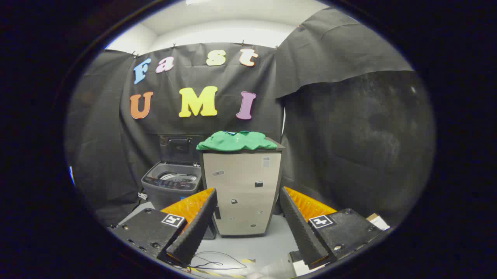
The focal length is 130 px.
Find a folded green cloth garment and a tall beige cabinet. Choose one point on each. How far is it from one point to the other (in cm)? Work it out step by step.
Folded green cloth garment: at (236, 141), depth ≈ 60.1 cm
Tall beige cabinet: at (242, 193), depth ≈ 62.3 cm
Offset in the image plane ≈ 31.7 cm
Depth offset = 62.3 - 60.1 = 2.2 cm
Straight-line distance = √(offset in the image plane² + depth offset²) = √(31.7² + 2.2²) = 31.8 cm
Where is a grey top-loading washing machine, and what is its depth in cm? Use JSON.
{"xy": [172, 186], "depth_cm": 54.3}
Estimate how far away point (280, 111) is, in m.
1.109
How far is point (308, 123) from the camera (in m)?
0.809
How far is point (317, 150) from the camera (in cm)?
75.0
